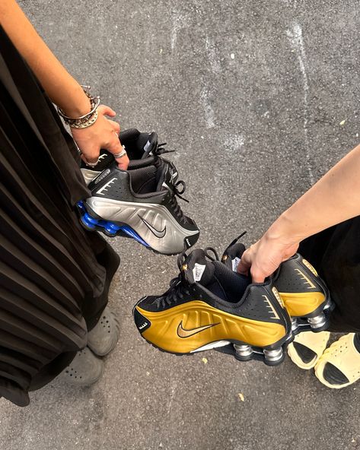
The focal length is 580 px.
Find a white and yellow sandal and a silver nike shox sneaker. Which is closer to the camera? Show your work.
White and yellow sandal: at (307, 348), depth ≈ 137.1 cm
Silver nike shox sneaker: at (141, 207), depth ≈ 113.1 cm
Comparison: 113.1 < 137.1
Closer: silver nike shox sneaker
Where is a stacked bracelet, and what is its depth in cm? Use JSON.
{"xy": [86, 117], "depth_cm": 95.6}
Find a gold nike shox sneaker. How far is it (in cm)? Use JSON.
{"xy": [215, 312], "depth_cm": 109.6}
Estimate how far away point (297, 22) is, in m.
1.653
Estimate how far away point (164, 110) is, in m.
1.617
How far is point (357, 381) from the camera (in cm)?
137.3
